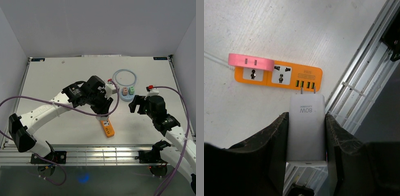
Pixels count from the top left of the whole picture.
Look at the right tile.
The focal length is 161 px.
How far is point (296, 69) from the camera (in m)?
0.302
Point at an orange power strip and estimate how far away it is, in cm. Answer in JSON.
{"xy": [278, 76], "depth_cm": 29.7}
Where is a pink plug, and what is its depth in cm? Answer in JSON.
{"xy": [251, 62], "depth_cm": 22.7}
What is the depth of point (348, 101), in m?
0.388
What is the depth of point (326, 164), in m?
0.132
